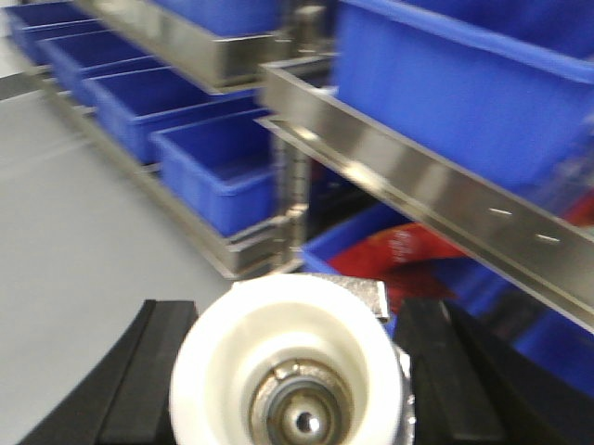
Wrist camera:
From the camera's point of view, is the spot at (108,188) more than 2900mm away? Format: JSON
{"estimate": false}
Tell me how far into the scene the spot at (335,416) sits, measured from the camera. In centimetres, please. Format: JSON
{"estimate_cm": 10.9}
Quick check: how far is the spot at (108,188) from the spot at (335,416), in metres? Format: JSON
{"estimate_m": 1.929}
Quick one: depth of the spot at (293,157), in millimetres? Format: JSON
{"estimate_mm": 1019}
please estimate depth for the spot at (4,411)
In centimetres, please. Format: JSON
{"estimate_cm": 122.3}
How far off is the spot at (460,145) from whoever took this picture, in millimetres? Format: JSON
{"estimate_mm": 571}
